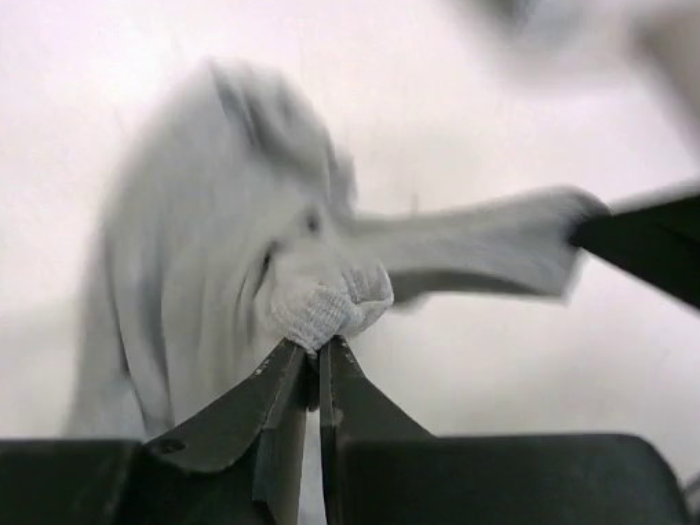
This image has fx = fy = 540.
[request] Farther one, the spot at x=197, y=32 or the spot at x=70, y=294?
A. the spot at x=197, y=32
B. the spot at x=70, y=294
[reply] A
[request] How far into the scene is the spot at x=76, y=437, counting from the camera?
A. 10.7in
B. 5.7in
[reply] A
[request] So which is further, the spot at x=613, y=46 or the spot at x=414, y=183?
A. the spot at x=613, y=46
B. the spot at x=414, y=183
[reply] A
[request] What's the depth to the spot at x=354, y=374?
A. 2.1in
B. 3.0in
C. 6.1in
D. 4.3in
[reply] D
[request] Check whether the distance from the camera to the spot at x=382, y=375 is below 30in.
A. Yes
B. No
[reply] A
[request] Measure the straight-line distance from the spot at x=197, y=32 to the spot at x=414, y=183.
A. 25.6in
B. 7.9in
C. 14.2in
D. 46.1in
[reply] B
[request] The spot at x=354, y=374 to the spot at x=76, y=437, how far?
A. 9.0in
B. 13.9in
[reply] A
